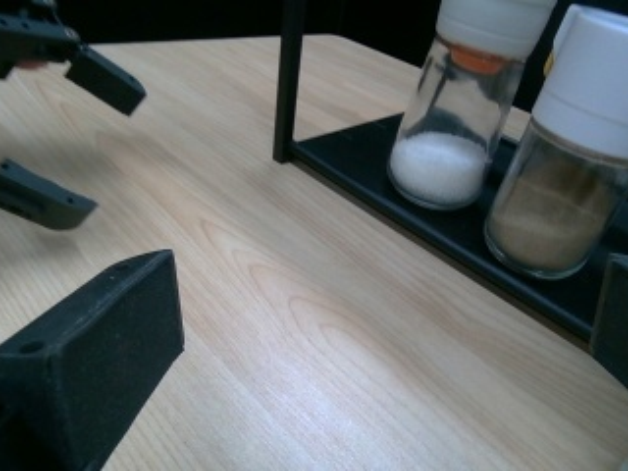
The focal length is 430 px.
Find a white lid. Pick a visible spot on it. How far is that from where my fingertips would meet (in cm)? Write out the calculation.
Where the fingertips would meet: pixel (380, 260), depth ≈ 11.2 cm
White lid: pixel (495, 26), depth ≈ 21.1 cm
Ahead = object depth − fingertip depth = 21.1 − 11.2 = 9.9 cm
Right of the fingertips ≈ 6.5 cm
Down from the fingertips ≈ -11.0 cm
Distance = √(ahead² + right² + down²) = √(9.9² + 6.5² + (-11.0)²) = 16.2 cm
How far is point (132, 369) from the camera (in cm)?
7.3
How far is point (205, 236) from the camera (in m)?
0.23
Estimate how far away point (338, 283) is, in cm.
22.3
